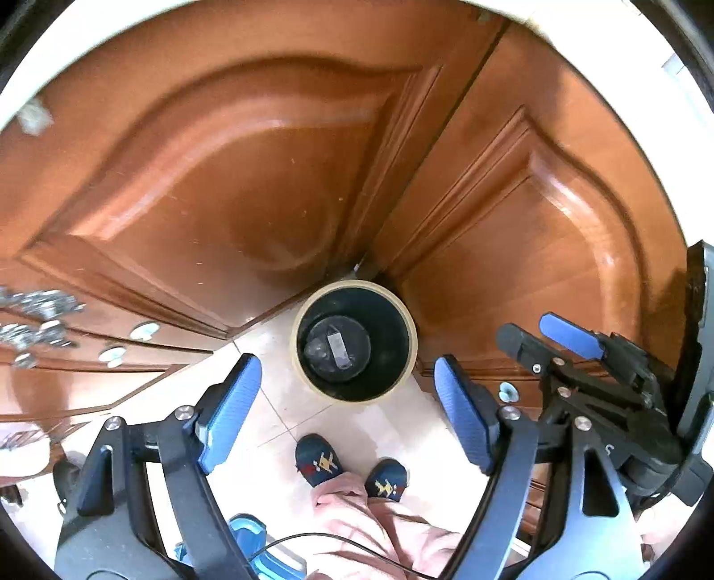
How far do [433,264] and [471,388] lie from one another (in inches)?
12.20

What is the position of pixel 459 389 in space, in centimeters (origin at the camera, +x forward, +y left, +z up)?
(9.0, -4.0, -3.9)

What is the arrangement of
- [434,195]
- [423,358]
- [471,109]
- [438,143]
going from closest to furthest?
[471,109] < [438,143] < [434,195] < [423,358]

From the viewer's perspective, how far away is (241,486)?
561 mm

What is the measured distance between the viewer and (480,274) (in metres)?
0.307

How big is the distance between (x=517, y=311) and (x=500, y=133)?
194 mm

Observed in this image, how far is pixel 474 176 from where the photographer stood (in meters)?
0.233

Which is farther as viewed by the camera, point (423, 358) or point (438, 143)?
point (423, 358)

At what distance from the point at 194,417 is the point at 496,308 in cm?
33.0

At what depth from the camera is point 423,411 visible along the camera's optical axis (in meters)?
0.695

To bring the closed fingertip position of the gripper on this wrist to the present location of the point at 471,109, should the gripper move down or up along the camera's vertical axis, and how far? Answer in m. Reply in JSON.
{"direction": "up", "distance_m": 0.181}

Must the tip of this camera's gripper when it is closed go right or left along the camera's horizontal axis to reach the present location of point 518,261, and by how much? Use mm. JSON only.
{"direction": "right", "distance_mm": 170}

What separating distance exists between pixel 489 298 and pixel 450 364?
24.6cm

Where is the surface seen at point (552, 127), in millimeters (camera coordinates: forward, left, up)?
(134, -144, 111)

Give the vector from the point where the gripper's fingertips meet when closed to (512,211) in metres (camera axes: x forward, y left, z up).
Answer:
(0.088, -0.151, 0.101)

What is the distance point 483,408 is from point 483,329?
0.306 m

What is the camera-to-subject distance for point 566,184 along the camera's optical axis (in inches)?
5.98

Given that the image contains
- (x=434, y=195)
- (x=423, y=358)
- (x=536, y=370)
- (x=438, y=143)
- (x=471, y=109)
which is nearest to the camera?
(x=536, y=370)

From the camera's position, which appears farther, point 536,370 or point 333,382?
point 333,382

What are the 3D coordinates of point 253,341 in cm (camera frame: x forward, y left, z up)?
(67.0, 24.9, -15.0)

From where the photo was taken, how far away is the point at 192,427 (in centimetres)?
6.8

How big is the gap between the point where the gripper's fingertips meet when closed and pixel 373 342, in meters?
0.548

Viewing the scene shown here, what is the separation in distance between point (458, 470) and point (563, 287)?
2.473 feet

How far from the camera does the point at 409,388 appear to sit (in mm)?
705

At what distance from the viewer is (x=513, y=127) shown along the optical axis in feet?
0.539

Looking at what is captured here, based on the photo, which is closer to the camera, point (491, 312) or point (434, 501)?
point (491, 312)

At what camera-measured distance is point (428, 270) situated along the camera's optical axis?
1.315ft
